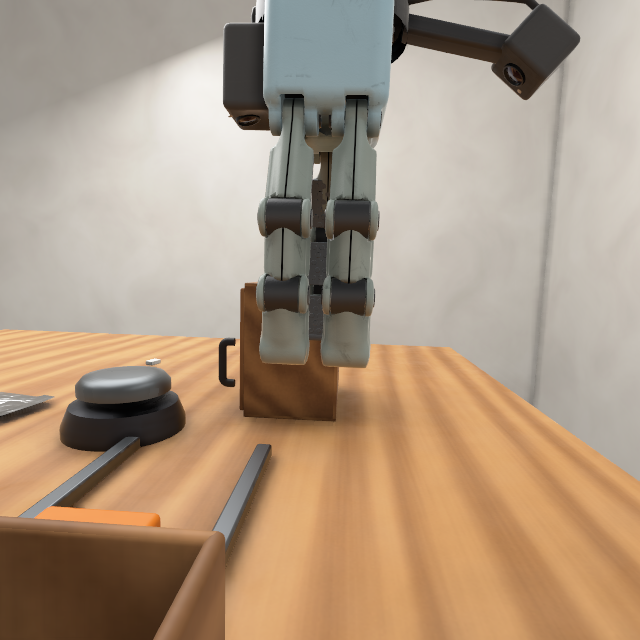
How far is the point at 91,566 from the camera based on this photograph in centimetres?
6.5

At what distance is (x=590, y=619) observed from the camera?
0.563 ft

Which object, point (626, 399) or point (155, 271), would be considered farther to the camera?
point (155, 271)

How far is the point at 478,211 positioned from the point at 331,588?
6.559 ft

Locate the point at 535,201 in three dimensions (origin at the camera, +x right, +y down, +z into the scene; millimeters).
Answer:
(1007, -553, 1907)

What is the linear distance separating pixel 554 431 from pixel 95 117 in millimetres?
2351

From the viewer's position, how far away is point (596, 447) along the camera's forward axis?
1501 millimetres

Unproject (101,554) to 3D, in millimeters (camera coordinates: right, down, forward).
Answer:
(-34, 37, 64)

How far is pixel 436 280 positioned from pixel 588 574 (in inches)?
73.14

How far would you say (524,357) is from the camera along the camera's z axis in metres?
1.991

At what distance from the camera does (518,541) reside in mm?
221

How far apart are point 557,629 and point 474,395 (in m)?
0.340

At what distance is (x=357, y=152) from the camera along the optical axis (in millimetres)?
161

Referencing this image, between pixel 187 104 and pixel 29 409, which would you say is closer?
pixel 29 409

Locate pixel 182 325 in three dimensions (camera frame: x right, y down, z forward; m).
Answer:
(-0.702, 0.028, 2.084)

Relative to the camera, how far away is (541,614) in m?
0.173

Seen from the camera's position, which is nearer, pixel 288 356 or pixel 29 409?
pixel 288 356

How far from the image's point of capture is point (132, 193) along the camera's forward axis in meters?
2.025

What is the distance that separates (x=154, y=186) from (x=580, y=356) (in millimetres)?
2056

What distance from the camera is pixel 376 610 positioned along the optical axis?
17.3 cm

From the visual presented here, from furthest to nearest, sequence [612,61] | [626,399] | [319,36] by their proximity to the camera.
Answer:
1. [612,61]
2. [626,399]
3. [319,36]

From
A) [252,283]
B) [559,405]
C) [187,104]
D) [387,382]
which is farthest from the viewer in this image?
[187,104]

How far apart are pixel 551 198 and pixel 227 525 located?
2.139 meters
